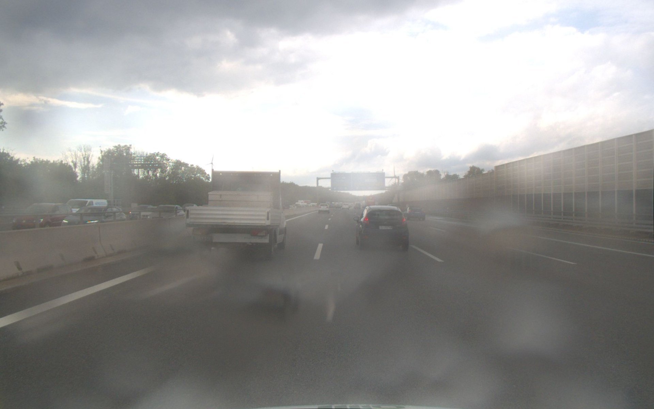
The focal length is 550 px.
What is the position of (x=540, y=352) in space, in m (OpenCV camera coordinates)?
(2.24, 1.55, 5.94)

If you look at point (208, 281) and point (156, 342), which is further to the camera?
point (208, 281)

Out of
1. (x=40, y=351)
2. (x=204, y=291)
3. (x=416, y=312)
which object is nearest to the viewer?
(x=40, y=351)

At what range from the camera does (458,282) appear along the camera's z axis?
11.2 meters

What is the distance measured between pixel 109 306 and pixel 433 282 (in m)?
6.20

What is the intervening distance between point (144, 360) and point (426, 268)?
9210 mm

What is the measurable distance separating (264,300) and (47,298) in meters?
3.35

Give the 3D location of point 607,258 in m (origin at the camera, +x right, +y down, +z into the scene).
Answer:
(8.53, 1.69, 17.06)

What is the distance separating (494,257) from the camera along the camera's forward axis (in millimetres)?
16935

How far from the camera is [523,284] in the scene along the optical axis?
11102 mm

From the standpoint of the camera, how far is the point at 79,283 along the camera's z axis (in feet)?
33.5

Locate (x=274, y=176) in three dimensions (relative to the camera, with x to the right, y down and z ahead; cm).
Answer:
(-154, -62, 1456)

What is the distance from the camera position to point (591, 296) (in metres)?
9.67

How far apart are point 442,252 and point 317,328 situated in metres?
12.2

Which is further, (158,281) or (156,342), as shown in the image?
(158,281)

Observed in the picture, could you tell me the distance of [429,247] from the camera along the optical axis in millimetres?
20168

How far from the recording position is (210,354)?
18.5 feet

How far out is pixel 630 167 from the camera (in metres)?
32.0

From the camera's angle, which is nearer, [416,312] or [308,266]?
[416,312]

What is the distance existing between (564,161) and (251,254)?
34529 millimetres

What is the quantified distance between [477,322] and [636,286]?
5.53m

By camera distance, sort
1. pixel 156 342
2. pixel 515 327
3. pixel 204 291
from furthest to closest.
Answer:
pixel 204 291, pixel 515 327, pixel 156 342

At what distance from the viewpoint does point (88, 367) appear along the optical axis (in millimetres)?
5278
